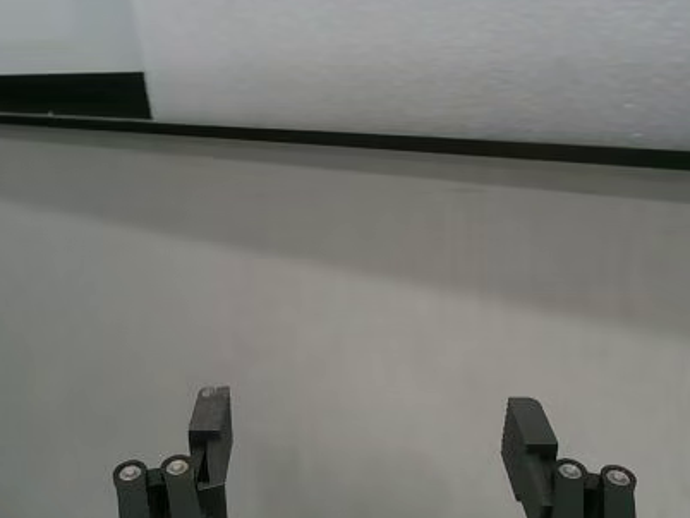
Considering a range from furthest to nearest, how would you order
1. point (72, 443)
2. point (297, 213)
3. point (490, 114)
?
point (72, 443) > point (297, 213) > point (490, 114)

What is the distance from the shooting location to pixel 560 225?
1.541ft

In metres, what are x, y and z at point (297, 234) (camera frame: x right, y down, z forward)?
(-0.042, -0.022, 0.593)

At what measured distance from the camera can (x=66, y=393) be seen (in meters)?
0.93

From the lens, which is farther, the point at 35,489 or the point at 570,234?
the point at 35,489

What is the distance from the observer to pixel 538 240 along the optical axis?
483 millimetres

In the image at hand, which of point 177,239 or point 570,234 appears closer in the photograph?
point 570,234

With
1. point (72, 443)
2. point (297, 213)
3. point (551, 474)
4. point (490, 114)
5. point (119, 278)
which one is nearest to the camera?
point (551, 474)

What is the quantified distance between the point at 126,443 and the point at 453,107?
66.7 cm

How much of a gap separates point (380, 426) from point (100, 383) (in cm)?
41.0

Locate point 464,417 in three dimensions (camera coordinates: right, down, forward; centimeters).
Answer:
(9.9, 13.2, 57.2)

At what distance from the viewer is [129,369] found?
2.637ft

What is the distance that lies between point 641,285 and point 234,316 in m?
0.38

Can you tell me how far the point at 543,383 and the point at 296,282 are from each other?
228 mm

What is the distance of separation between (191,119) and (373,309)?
0.23m

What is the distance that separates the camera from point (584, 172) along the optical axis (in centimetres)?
44.9

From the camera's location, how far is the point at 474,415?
566mm

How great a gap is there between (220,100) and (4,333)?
61.5cm

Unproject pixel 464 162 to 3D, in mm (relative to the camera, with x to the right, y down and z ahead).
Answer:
(86, -70, 489)

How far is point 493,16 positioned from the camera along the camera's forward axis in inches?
16.63

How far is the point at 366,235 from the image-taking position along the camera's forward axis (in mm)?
556

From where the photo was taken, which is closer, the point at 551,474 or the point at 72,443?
the point at 551,474

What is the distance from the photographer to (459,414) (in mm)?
573
